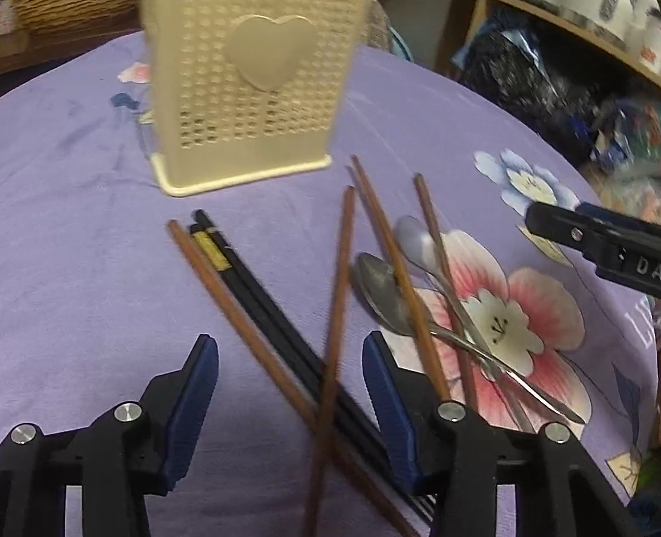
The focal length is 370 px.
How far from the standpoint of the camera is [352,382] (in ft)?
0.55

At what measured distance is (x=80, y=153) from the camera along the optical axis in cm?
23.8

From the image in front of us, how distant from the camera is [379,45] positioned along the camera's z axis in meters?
0.86

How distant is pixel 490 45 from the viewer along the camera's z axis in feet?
2.24

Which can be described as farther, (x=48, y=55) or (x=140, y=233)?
(x=48, y=55)

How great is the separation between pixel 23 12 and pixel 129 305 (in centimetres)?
83.5

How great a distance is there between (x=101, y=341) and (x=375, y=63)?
539mm

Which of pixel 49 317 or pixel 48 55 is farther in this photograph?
pixel 48 55

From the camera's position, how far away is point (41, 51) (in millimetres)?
477

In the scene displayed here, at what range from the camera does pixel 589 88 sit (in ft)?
1.95

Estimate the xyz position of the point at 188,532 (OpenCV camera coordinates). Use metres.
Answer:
(-0.050, 0.101, 0.106)

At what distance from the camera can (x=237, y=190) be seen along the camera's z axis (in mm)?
243

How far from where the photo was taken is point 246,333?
16.9 cm

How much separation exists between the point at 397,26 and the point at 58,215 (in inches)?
55.26

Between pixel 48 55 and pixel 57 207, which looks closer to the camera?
pixel 57 207

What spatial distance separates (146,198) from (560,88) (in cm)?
83.5

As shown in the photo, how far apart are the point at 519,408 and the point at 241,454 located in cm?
14.1

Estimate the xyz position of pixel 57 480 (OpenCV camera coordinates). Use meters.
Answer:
(-0.059, 0.050, 0.057)

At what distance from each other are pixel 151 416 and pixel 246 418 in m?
0.08

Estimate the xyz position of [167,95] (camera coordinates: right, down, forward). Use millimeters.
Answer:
(-89, -96, 176)

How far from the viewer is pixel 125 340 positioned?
153 mm

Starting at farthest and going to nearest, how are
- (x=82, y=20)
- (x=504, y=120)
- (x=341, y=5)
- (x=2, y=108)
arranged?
(x=82, y=20)
(x=504, y=120)
(x=2, y=108)
(x=341, y=5)

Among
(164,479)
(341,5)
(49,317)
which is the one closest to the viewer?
(164,479)
